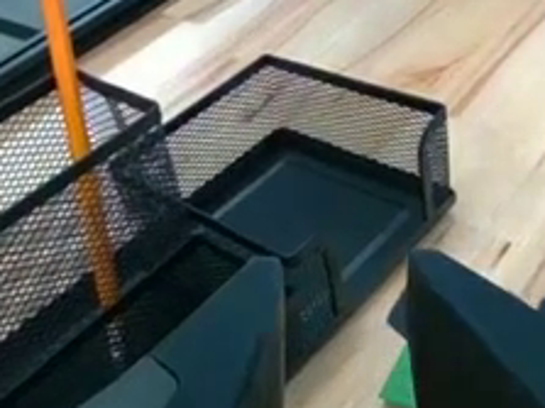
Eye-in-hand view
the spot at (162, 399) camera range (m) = 0.07
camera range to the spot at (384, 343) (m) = 0.31
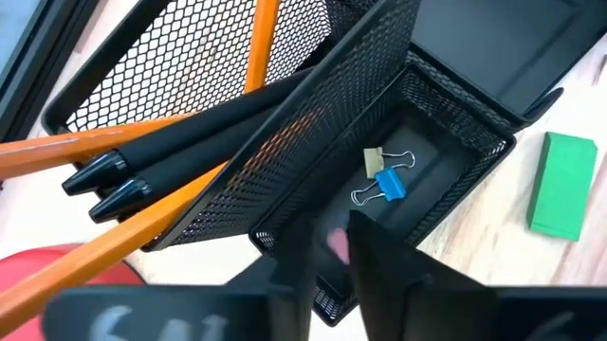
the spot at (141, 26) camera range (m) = 0.09
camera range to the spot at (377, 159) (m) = 0.16
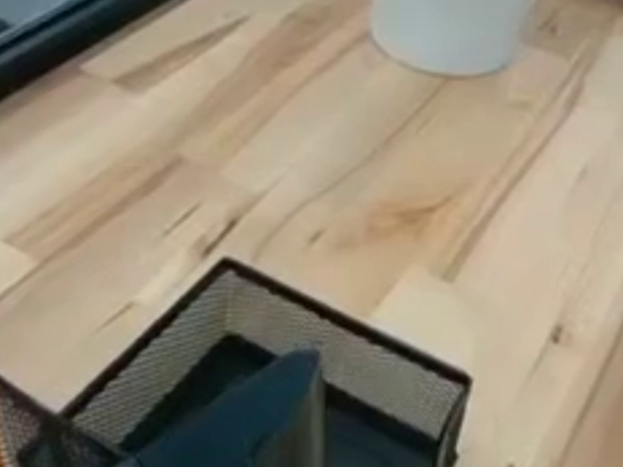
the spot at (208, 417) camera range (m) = 0.09
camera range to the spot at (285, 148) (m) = 0.45
